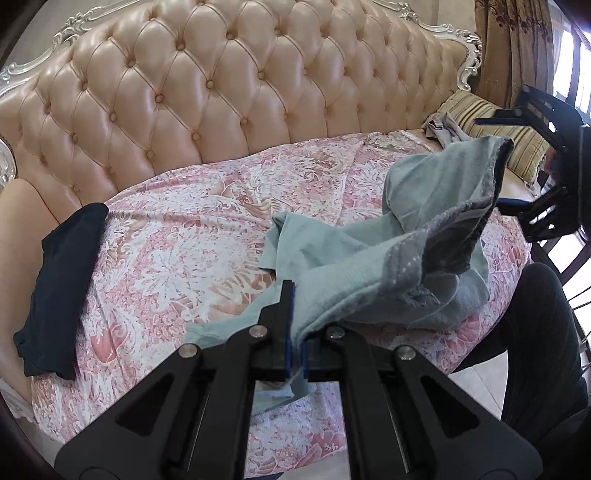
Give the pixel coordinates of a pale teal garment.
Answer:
[425,206]

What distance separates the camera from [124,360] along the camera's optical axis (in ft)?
0.614

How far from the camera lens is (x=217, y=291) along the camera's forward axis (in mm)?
258

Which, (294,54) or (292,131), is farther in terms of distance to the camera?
(292,131)

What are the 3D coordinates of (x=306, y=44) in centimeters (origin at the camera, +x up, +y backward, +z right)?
(52.0, -46.4, 2.4)

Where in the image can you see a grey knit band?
(442, 240)

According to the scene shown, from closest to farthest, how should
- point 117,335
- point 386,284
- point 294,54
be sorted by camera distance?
point 386,284 → point 117,335 → point 294,54

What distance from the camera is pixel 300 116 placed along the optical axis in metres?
0.597

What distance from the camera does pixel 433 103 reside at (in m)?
0.766

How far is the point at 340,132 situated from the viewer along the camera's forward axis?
0.685 m

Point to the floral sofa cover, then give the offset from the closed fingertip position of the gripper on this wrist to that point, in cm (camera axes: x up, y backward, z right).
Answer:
[177, 240], offset (2.6, -18.0, -18.1)

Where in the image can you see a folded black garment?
(63,288)

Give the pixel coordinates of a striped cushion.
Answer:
[480,113]

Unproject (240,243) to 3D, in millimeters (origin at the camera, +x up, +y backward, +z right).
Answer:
(-13, -316, -81)

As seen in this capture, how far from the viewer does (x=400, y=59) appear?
0.583 meters

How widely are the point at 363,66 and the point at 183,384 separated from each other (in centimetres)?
81.3

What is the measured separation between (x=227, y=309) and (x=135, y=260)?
175 millimetres

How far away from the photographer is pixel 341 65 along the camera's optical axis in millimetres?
537

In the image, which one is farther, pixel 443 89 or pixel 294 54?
pixel 443 89

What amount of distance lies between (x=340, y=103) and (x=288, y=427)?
2.512 ft

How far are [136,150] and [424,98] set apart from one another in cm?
105.0

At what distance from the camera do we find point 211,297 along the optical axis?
0.826ft
